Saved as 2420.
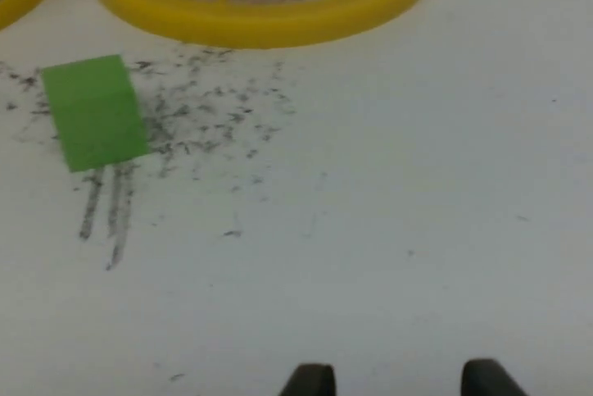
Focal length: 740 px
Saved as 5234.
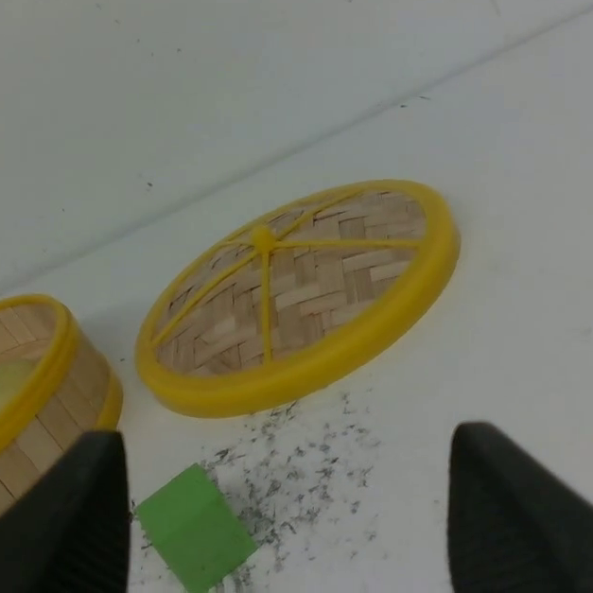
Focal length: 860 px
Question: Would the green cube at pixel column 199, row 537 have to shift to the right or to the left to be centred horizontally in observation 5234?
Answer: Right.

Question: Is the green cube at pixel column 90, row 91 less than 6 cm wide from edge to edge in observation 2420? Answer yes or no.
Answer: Yes.

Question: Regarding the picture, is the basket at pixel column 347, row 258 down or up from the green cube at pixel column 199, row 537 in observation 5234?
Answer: Up.

